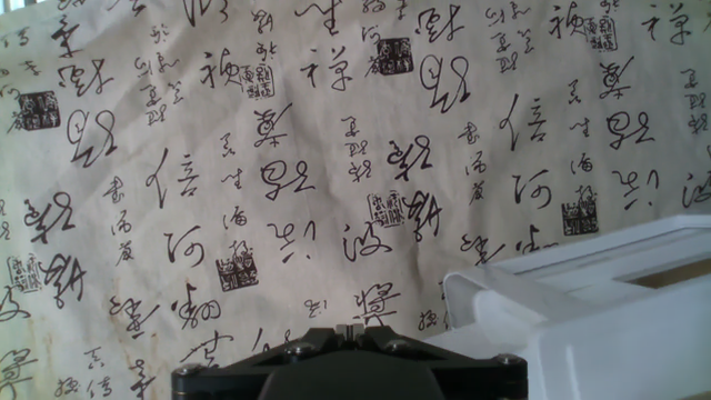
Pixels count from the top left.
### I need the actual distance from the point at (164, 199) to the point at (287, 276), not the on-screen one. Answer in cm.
12.0

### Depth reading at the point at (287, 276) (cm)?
41.9

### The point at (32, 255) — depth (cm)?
41.3

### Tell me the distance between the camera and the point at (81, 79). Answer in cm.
41.8

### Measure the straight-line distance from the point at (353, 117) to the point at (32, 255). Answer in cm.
28.8

